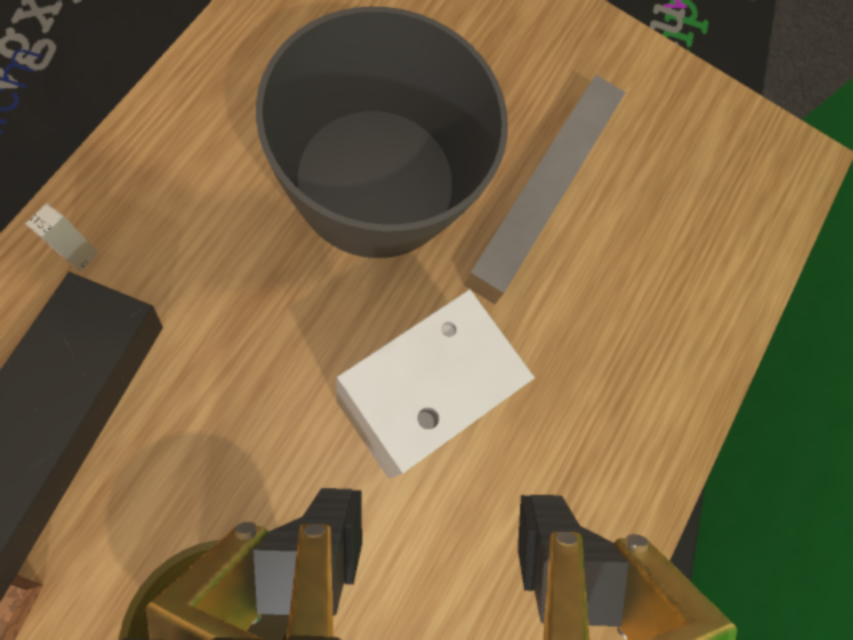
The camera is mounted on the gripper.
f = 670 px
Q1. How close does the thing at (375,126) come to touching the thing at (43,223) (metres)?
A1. 0.098 m

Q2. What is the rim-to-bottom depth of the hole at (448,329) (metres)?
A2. 0.005 m

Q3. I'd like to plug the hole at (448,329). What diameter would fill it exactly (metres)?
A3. 0.007 m

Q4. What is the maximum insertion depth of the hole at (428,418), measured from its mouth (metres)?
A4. 0.016 m

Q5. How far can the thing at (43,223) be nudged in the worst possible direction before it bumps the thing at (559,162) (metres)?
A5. 0.200 m

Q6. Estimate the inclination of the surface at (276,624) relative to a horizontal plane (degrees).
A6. 0 deg

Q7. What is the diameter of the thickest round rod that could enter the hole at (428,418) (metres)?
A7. 0.010 m

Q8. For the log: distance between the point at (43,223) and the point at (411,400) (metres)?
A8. 0.191 m

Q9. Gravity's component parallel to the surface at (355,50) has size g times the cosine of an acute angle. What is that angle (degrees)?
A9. 10 deg

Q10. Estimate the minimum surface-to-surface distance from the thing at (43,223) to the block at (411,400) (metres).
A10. 0.152 m

